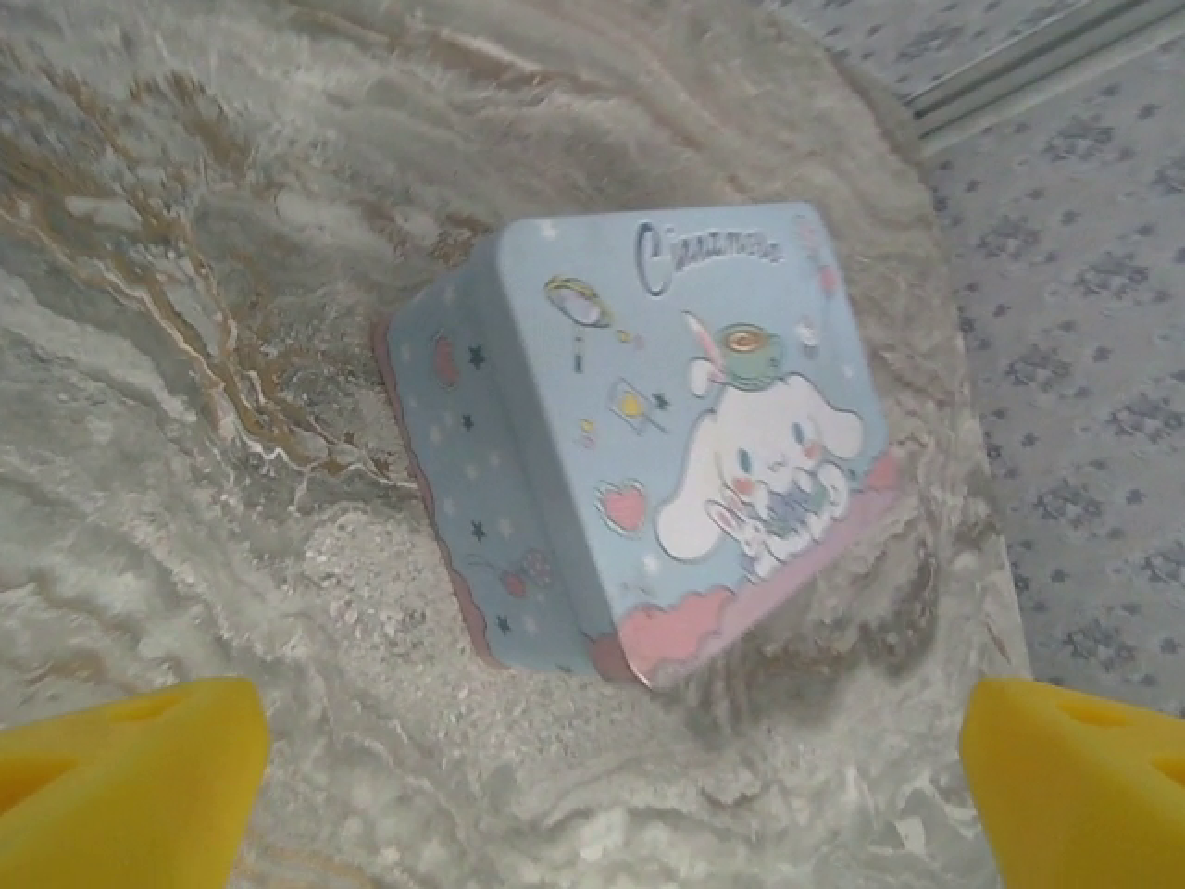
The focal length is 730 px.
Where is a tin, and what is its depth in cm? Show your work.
Position in the image: (648, 445)
Endpoints: (579, 215), (713, 654)
Size in the image = √((713 - 579)² + (654 - 215)²) = 459 px
True size ≈ 12.7 cm
Depth = focal length × true size / size in the image = 730 × 12.7 / 459 = 20.2 cm
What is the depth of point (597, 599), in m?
0.184
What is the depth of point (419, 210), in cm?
25.4
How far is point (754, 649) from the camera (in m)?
0.335
